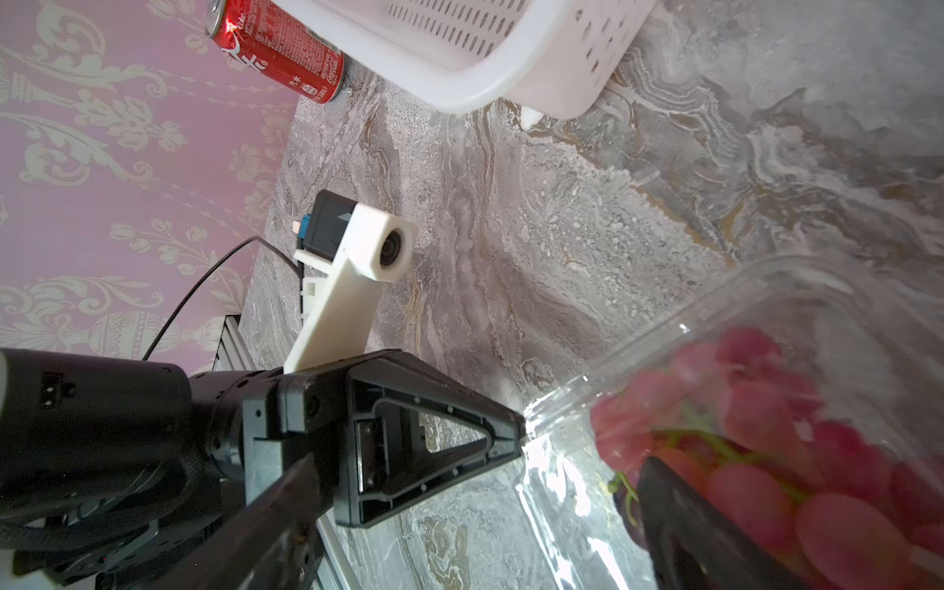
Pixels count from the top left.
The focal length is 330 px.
**Robot, how far are your fingertips from the red cola can? Roughly is fine. Say it as you would aloud.**
Thirty-nine centimetres

**Robot, how far are your fingertips from the container at <847, 367>? Roughly is fine. Say it as you would aloud.**
Fifteen centimetres

